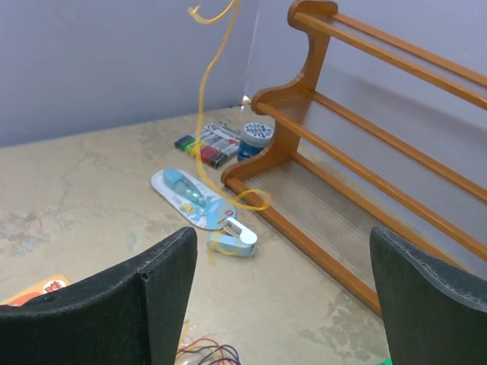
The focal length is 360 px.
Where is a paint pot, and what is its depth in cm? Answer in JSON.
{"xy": [257, 132], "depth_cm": 66.1}
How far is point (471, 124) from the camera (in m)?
0.54
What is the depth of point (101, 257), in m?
0.46
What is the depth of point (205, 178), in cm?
63.9
